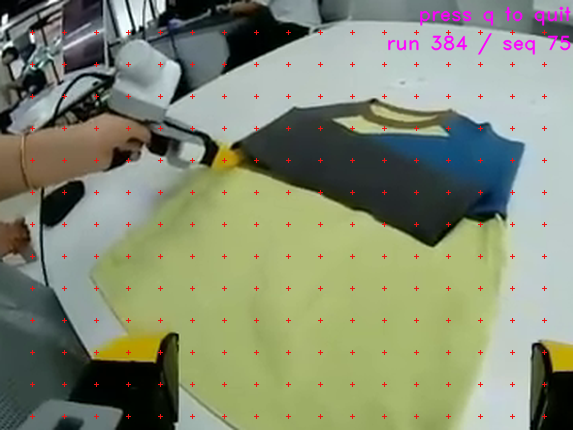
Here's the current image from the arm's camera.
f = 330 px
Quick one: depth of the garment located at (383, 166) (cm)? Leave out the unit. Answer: 34.6
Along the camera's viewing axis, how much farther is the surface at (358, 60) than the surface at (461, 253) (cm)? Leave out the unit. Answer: 43.0
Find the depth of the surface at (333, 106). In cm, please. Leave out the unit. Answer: 49.5
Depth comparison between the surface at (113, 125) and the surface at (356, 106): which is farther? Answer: surface at (356, 106)
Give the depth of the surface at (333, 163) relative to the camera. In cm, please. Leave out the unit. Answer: 37.0
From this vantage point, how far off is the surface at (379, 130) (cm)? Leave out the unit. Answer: 41.0
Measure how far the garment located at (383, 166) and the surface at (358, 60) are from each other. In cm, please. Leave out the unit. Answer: 43.9
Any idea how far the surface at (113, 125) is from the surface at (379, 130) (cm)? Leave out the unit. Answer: 32.0
